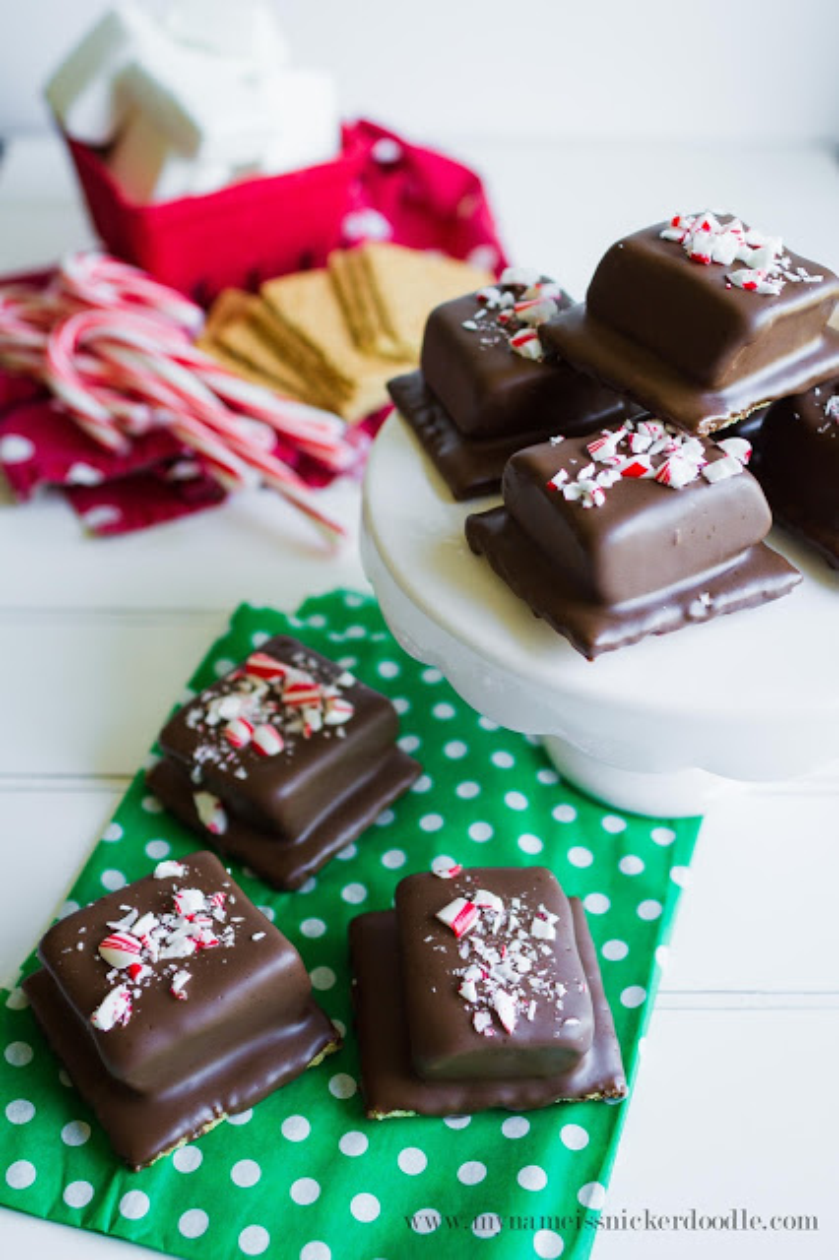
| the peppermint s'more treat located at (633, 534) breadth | 68 mm |
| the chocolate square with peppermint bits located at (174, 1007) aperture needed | 70 mm |
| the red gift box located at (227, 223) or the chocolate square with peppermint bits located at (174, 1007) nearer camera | the chocolate square with peppermint bits |
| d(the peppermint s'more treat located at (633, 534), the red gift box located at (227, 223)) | 255 mm |
